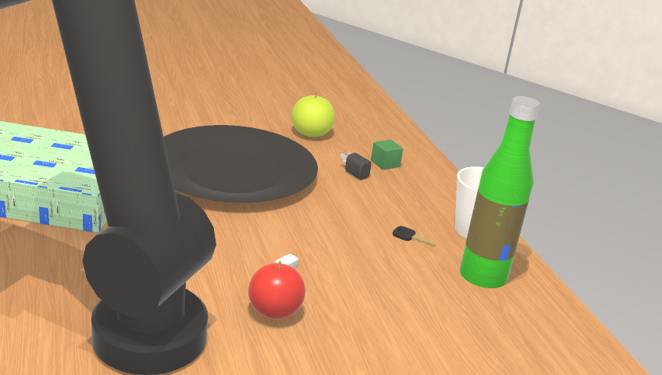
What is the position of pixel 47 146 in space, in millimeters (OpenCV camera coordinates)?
(-369, -53, 1056)

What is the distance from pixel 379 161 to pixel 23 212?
1.691 feet

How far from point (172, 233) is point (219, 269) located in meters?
0.210

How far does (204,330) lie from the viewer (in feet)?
2.637

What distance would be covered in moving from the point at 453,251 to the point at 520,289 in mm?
103

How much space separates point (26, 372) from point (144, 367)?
0.360 ft

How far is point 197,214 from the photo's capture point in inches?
30.80

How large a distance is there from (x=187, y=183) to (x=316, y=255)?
0.734 feet

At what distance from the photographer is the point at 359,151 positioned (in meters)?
1.278

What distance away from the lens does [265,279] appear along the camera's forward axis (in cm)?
85.3

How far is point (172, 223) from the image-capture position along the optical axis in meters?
0.749

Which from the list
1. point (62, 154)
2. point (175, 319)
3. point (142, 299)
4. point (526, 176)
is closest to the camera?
point (142, 299)

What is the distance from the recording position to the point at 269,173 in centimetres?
117.0

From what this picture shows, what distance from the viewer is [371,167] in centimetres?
123.4

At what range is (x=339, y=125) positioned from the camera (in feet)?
4.462

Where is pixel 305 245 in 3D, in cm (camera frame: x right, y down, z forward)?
(-3.2, 7.3, 101.7)

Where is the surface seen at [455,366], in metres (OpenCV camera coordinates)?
(0.129, 0.185, 0.846)

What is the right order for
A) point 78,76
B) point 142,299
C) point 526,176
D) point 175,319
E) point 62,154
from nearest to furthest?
point 78,76
point 142,299
point 175,319
point 526,176
point 62,154

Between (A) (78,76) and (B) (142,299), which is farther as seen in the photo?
(B) (142,299)

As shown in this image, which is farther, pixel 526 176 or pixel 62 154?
pixel 62 154

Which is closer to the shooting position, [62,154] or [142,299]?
[142,299]

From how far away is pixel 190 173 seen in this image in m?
1.142

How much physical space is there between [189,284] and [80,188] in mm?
185
